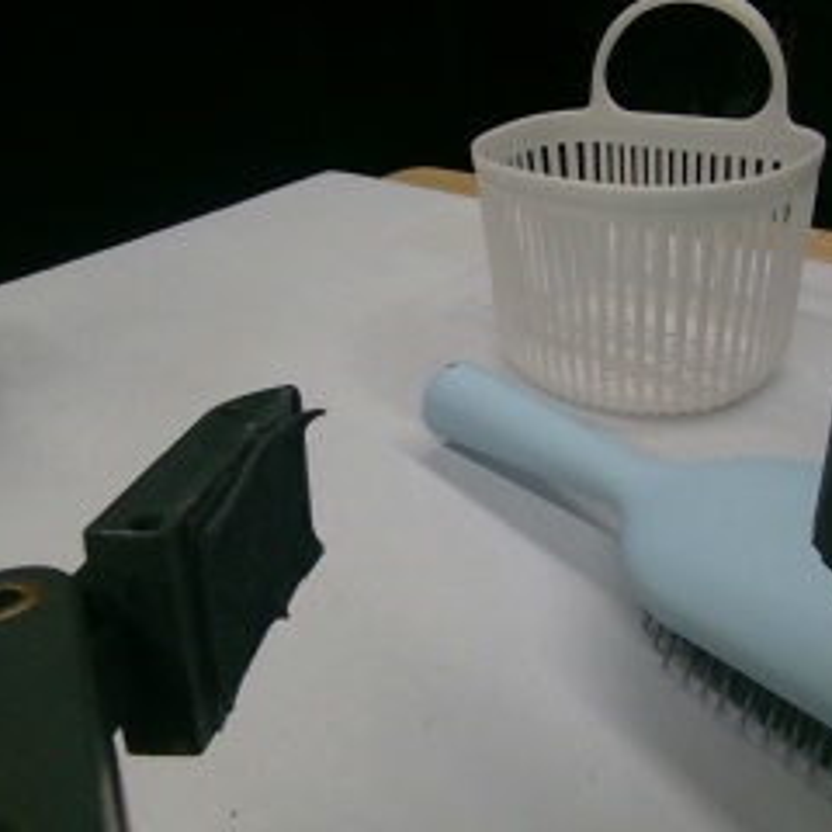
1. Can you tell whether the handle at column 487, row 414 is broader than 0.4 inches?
Yes.
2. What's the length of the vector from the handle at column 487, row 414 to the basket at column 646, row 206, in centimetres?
~8.6 centimetres
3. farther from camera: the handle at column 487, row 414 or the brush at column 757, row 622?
The handle.
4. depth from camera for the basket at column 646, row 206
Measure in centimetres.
That's 23.7 centimetres.
